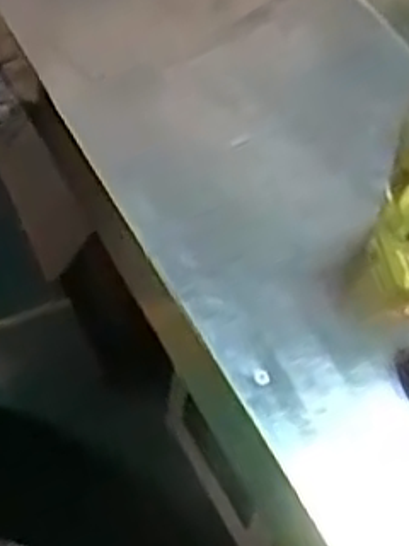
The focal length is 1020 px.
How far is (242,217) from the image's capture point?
612 millimetres

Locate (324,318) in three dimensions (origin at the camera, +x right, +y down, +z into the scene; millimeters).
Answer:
(67, 25, 577)

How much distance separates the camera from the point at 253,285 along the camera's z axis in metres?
0.58

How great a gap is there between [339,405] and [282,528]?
1.453ft

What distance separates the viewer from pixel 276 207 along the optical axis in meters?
0.62

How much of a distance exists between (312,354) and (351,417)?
4.0 centimetres

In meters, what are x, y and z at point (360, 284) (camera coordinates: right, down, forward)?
(0.089, 0.006, 0.594)

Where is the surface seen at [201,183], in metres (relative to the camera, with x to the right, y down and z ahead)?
(-0.002, -0.054, 0.620)

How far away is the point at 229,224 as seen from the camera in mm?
602

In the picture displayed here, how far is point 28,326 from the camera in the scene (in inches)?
55.15

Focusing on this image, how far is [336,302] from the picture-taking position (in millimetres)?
587

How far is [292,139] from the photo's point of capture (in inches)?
25.94

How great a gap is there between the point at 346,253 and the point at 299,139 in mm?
94

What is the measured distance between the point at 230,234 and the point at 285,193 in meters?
0.06

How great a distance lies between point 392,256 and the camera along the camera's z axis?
1.940 feet

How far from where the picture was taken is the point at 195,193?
61.3cm
